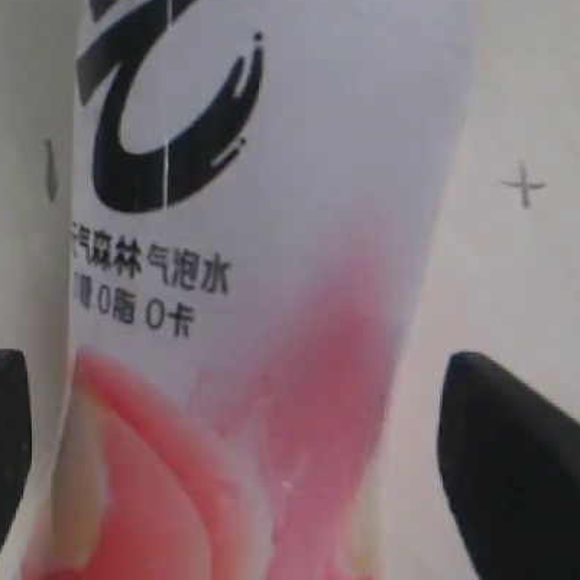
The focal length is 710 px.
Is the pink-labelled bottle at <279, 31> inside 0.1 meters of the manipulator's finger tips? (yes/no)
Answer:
Yes
